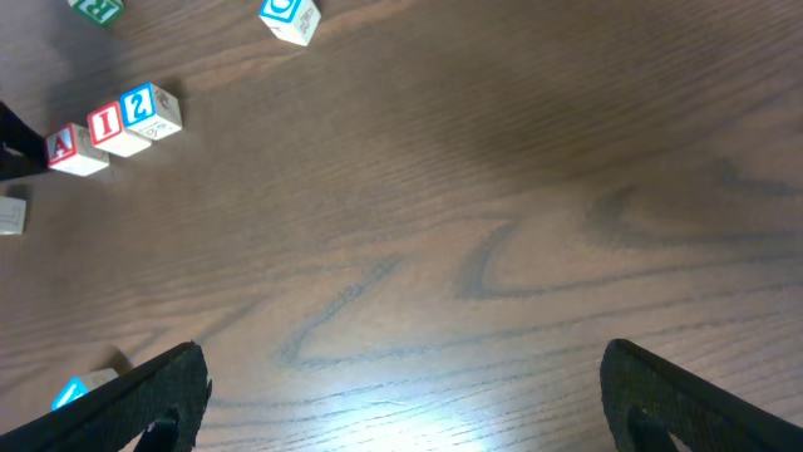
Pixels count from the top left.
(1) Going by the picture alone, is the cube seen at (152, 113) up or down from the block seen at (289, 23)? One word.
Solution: down
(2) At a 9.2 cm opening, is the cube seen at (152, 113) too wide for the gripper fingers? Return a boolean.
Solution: false
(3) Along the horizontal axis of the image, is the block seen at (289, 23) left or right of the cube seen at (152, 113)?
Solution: right
